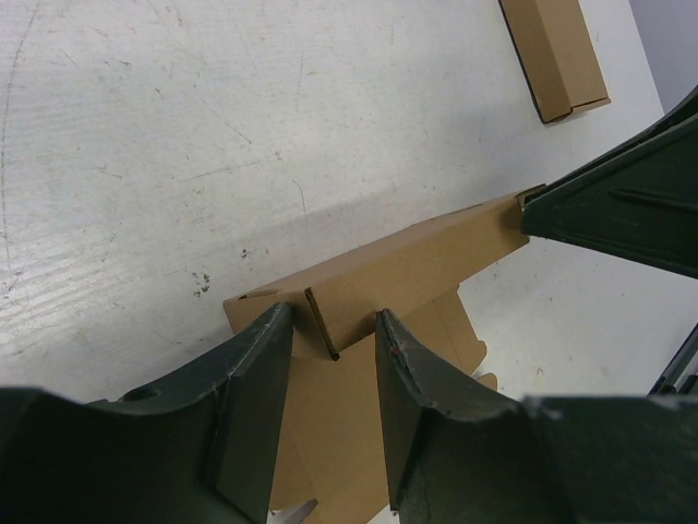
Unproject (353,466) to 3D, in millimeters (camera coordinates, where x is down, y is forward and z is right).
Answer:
(104, 223, 4)

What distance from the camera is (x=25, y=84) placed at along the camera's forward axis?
0.171 m

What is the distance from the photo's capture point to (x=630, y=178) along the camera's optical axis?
16.4 centimetres

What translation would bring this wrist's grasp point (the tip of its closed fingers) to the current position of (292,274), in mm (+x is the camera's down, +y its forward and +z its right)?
(-13, 69, -22)

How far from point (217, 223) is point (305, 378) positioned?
8.8 centimetres

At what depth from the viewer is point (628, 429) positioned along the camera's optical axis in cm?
3.2

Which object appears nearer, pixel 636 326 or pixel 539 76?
pixel 539 76

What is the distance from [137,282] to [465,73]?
11.03 inches

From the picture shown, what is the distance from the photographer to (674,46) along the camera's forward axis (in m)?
0.561

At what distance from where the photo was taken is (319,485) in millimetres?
210

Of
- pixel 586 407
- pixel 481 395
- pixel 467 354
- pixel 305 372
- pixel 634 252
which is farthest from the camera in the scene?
pixel 467 354

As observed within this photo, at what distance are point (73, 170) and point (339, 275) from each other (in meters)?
0.124

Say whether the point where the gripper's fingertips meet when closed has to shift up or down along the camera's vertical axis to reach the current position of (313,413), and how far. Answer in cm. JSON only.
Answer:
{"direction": "down", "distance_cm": 5.6}

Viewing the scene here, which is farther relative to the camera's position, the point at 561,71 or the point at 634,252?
the point at 561,71

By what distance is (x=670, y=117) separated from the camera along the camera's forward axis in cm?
18.8

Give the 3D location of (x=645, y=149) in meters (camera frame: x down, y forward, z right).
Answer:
(-0.044, 0.159, 0.112)

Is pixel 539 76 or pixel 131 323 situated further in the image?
pixel 539 76

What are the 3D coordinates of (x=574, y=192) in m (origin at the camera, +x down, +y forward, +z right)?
(-0.030, 0.174, 0.093)

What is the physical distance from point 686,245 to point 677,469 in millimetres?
168

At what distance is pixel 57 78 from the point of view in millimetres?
178

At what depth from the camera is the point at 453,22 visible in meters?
0.331

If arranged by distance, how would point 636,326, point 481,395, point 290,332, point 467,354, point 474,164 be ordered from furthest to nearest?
point 636,326
point 474,164
point 467,354
point 290,332
point 481,395

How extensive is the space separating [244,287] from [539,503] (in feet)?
0.627

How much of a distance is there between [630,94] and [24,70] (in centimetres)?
58.0

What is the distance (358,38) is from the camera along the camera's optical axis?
27.4 cm

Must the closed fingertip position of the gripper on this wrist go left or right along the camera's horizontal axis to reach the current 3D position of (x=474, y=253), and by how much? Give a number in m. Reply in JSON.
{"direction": "right", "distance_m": 0.059}

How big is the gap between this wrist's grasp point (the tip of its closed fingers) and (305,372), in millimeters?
75
